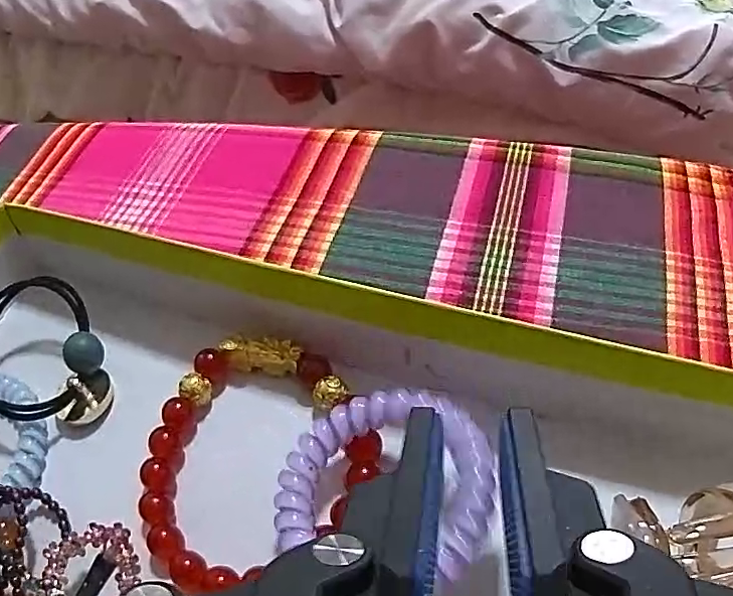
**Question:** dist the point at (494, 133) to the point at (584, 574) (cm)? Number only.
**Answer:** 43.5

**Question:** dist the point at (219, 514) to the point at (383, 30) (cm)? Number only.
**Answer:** 40.7

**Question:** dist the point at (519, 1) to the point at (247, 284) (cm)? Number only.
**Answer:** 37.8

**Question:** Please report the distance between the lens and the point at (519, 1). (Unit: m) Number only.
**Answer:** 0.432

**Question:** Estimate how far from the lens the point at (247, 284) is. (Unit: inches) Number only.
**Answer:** 6.6

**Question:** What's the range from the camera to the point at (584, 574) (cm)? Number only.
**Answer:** 7.3

